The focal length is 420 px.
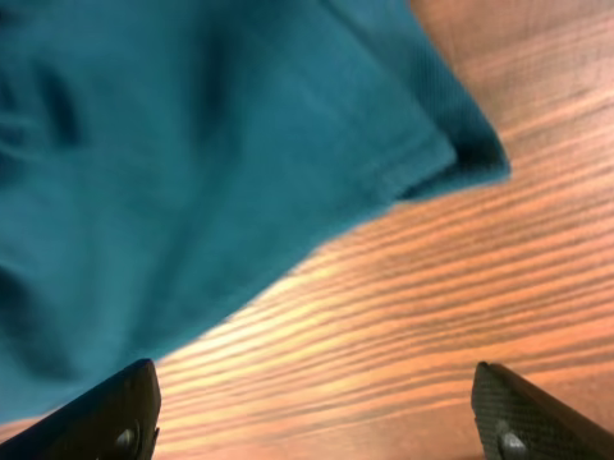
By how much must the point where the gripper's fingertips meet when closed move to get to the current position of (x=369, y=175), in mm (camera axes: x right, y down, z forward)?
(19, -54, 55)

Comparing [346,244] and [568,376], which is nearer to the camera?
[346,244]

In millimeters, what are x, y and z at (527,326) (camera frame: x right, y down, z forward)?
(105, 46, 192)

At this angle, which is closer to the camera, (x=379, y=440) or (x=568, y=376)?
(x=568, y=376)

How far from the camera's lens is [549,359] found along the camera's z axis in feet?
0.67

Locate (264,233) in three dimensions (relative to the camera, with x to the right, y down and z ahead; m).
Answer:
(-0.017, 0.001, 0.168)

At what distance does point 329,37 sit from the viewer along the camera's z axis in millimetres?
126

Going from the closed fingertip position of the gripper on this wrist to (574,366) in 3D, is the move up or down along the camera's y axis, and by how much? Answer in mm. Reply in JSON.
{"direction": "down", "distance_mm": 35}

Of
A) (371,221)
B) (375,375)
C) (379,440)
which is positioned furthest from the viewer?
(379,440)

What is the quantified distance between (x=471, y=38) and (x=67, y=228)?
0.17 meters

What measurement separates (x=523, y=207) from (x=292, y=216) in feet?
0.29

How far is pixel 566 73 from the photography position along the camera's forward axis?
0.419 ft

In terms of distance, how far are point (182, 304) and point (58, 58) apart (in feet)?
0.36

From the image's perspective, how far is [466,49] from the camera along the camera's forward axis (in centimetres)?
12.7

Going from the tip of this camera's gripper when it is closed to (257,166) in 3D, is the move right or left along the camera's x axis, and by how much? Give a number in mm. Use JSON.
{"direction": "left", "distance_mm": 22}

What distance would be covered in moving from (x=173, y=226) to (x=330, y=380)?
12.4 centimetres

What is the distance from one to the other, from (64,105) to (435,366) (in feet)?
0.66

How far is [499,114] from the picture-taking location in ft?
0.45

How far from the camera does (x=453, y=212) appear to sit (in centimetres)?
16.1

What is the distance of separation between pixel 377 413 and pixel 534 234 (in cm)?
14.4

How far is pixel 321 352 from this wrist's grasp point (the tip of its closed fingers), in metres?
0.13

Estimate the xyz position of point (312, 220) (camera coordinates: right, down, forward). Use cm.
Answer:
(0.2, -0.4, 16.3)

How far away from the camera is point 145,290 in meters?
0.19

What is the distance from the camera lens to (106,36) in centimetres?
13.1

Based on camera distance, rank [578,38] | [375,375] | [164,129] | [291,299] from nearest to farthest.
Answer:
[578,38] → [164,129] → [291,299] → [375,375]

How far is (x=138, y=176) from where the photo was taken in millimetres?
159

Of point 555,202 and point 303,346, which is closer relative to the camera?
point 555,202
